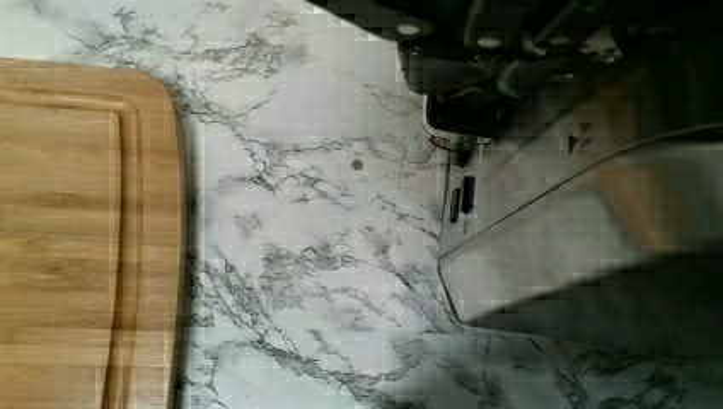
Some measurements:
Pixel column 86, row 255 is 1.9 centimetres above the work surface.
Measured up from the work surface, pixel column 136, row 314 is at 1.9 centimetres.
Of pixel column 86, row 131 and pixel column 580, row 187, pixel column 86, row 131 is lower.
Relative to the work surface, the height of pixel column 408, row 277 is 0.0 centimetres.
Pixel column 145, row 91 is 2.0 centimetres above the work surface.
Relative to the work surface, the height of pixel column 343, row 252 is 0.0 centimetres.
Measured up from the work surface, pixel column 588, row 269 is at 12.9 centimetres.
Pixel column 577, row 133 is 14.5 centimetres above the work surface.
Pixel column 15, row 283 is 2.0 centimetres above the work surface.
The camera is 26.2 centimetres above the work surface.
